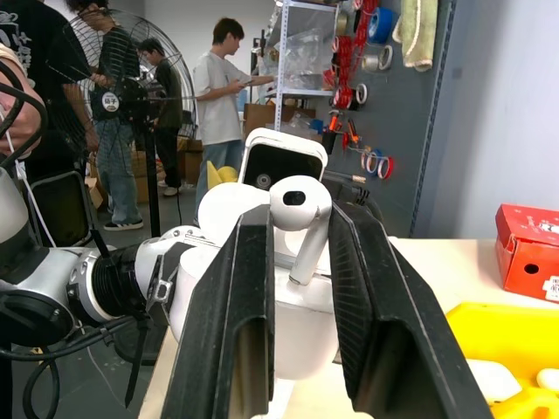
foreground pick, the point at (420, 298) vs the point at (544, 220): The point at (420, 298)
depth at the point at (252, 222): 8 centimeters
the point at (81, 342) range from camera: 29 centimeters
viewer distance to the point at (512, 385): 31 centimeters
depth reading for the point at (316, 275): 12 centimeters
